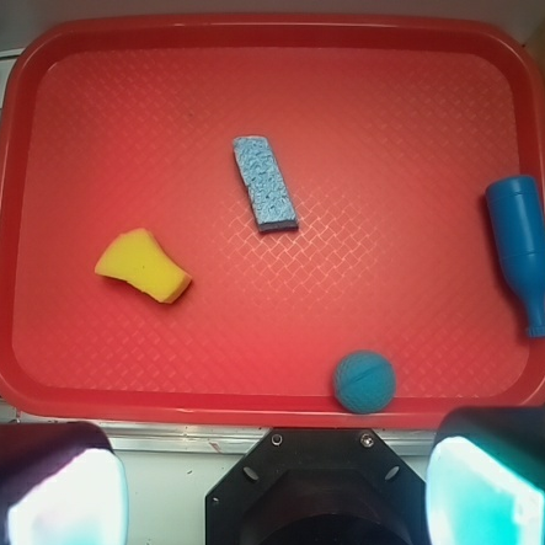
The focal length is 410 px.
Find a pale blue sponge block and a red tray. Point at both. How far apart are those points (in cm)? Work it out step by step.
Pale blue sponge block: at (265, 182), depth ~ 28.4 cm
Red tray: at (258, 49), depth ~ 30.4 cm
Gap across the image ~ 11.0 cm
Depth gap = 30.4 - 28.4 = 2.0 cm
Straight-line distance = sqrt(gap across the image**2 + depth gap**2) = sqrt(11.0**2 + 2.0**2) = 11.2 cm
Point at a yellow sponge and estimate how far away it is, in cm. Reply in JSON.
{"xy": [143, 266], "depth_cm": 27.1}
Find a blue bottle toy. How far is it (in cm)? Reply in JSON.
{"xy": [522, 249], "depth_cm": 26.0}
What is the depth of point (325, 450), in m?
0.260
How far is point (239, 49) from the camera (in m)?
0.305
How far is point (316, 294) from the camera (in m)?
0.287
